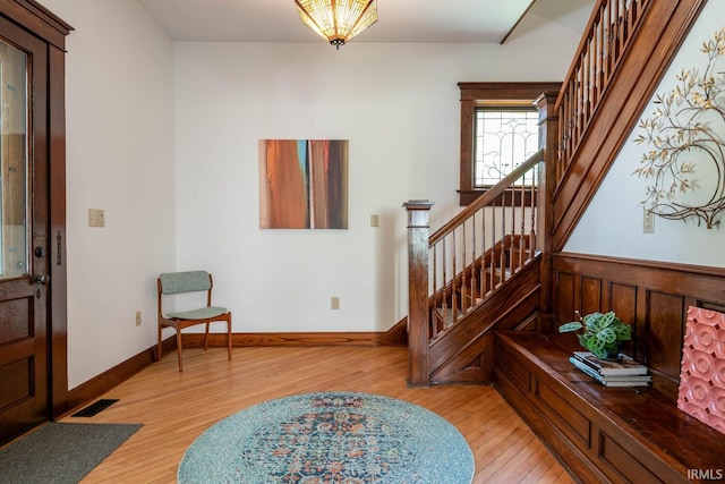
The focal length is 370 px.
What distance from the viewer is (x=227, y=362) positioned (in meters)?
3.35

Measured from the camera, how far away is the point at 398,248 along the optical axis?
387 cm

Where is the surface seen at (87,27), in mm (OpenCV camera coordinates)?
(-1936, -1509, 2602)

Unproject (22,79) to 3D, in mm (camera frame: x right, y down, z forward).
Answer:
(-1997, -950, 2166)

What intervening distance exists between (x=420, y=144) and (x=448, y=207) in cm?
72

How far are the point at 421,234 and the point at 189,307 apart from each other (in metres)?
2.56

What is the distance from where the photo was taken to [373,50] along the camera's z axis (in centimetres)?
379

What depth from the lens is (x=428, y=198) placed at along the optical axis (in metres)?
3.87

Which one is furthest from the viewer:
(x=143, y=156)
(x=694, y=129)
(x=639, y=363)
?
(x=143, y=156)

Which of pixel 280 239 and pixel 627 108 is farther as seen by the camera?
pixel 280 239

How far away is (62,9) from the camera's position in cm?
239

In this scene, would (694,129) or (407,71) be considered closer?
(694,129)

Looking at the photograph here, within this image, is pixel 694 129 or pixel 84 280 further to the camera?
pixel 84 280

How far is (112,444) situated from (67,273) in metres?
1.15

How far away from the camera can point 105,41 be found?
9.12ft

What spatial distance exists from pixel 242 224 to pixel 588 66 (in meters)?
3.21

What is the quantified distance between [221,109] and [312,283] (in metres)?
2.03

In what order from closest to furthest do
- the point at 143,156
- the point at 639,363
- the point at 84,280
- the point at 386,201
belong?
the point at 639,363
the point at 84,280
the point at 143,156
the point at 386,201

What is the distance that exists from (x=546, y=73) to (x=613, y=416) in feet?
11.5

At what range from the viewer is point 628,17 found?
2006mm

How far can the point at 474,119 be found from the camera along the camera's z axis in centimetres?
386

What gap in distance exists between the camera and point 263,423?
226 centimetres

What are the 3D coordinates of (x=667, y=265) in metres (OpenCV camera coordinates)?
(1.45, 0.11, 1.75)
